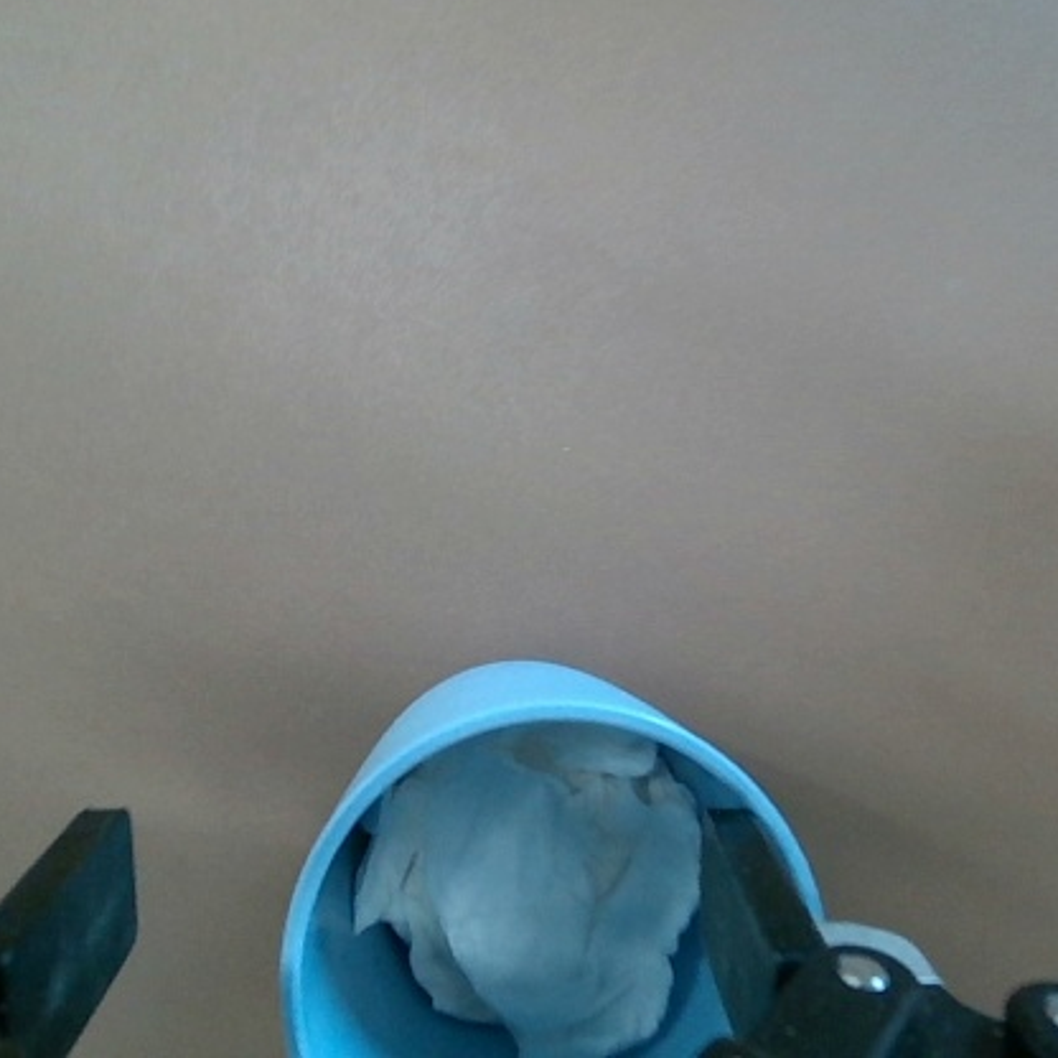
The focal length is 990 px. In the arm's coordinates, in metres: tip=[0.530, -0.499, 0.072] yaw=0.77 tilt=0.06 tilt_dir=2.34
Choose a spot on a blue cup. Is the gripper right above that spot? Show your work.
Blue cup: at (352, 995)
Going straight down, the gripper lands at: (430, 761)
Offset right in the image ≈ -0.014 m
Offset up in the image ≈ -0.036 m
Image right, in the arm's axes = (cos(yaw), sin(yaw)) = (cos(0.77), sin(0.77)) = (0.718, 0.696)
Image up, in the arm's axes = (-sin(yaw), cos(yaw)) = (-0.696, 0.718)
Move = offset right * image right + offset up * image up = -0.014 * (0.718, 0.696) + (-0.036) * (-0.696, 0.718) = (0.015, -0.036) m
Target = tip + move = (0.530, -0.499) + (0.015, -0.036) = (0.545, -0.535) m
Distance to move = sqrt(0.015^2 + (-0.036)^2) = 0.039 m
Lined up (within 0.02 m)? 0.039 >= 0.02, so no
